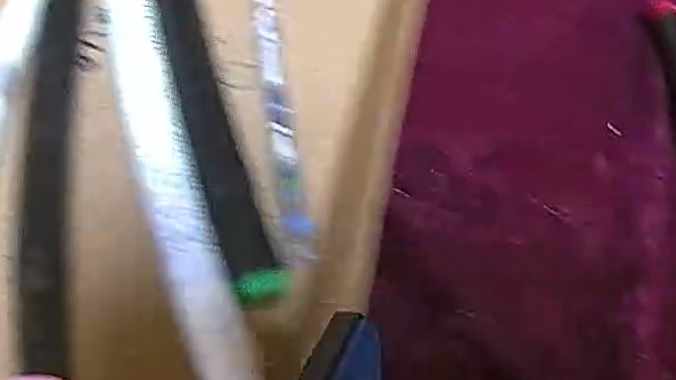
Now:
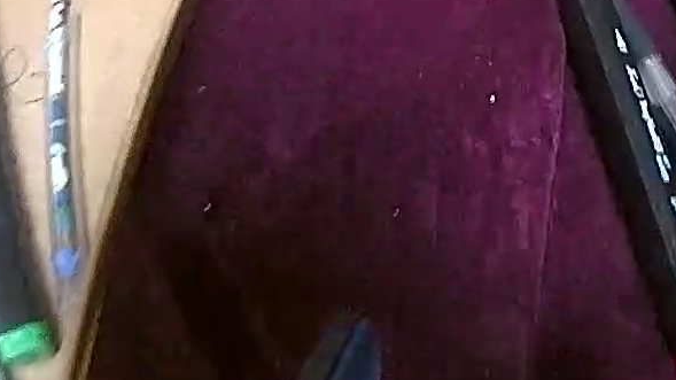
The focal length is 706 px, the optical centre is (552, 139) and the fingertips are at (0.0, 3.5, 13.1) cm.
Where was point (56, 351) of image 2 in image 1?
[291, 295]
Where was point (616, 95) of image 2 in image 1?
out of view
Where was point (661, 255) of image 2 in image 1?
out of view
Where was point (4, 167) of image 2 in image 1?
[229, 138]
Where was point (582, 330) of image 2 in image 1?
out of view
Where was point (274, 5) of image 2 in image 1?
[434, 39]
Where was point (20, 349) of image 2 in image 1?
[265, 289]
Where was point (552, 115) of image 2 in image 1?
[658, 147]
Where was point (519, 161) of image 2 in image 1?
[635, 182]
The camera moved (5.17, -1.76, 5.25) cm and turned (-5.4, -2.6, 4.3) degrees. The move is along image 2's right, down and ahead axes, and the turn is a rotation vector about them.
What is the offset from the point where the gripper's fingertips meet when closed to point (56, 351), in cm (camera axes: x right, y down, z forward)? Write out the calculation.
Match in image 1: (291, 295)
Lens distortion: too large to triangulate
Depth ≈ 12.8 cm
Right of the camera ≈ -11.4 cm
Down from the camera ≈ 4.9 cm
Offset = (right, down, depth) - fingertips = (-11.4, 4.9, 12.8) - (0.0, 3.5, 13.1) = (-11.4, 1.4, -0.3) cm
Is that point where the fingertips would close? no
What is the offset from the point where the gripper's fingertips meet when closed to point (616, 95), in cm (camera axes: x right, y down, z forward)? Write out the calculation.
Match in image 1: out of view, so can't triangulate
Depth ≈ 20.7 cm
Right of the camera = (x - centre x) × depth / focal length = (616 - 552) × 20.7 / 706 = 1.9 cm
Down from the camera = (y - centre y) × depth / focal length = (95 - 139) × 20.7 / 706 = -1.3 cm
Offset = (right, down, depth) - fingertips = (1.9, -1.3, 20.7) - (0.0, 3.5, 13.1) = (1.9, -4.8, 7.6) cm
Is that point where the fingertips would close? no
